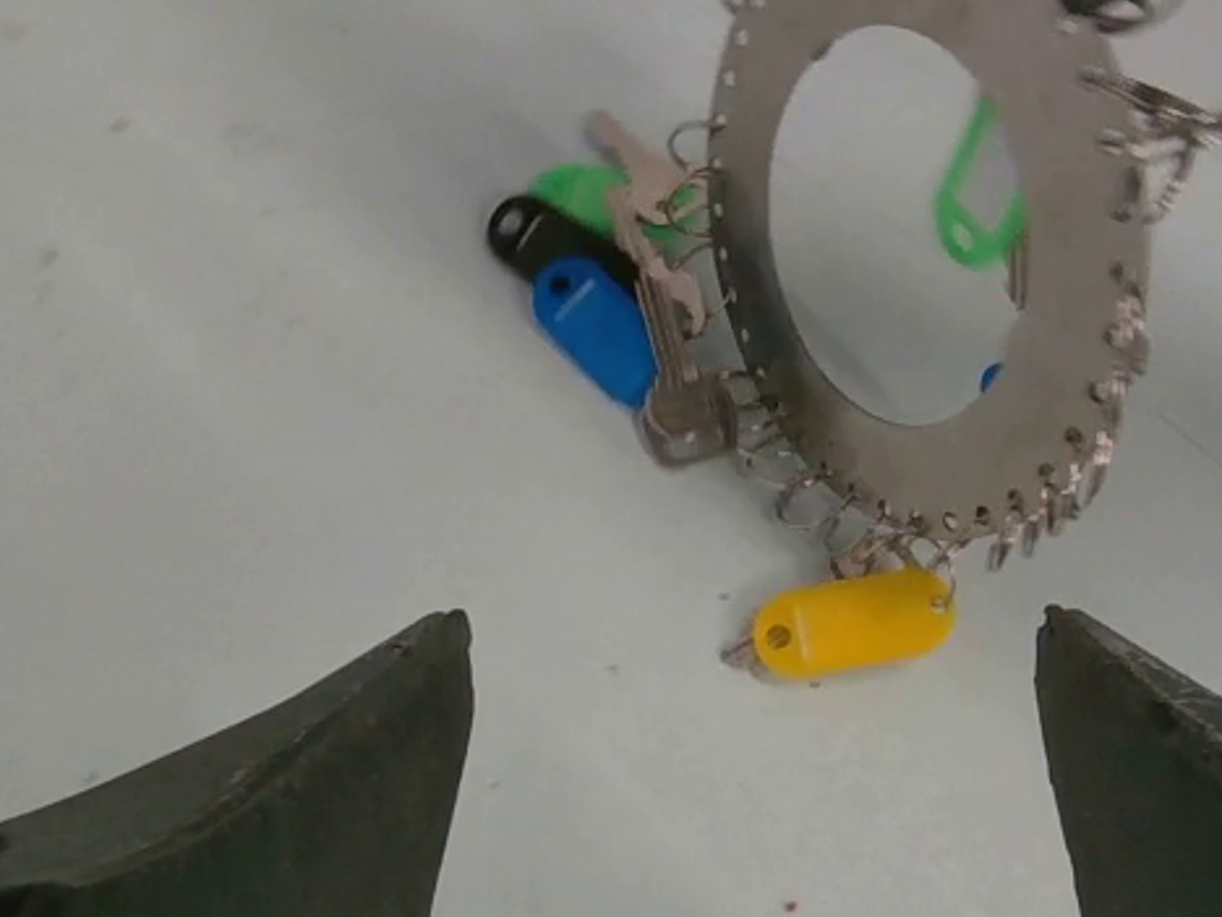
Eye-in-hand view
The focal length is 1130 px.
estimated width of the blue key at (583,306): 0.02 meters
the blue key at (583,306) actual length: 0.04 meters
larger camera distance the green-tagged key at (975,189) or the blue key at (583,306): The green-tagged key
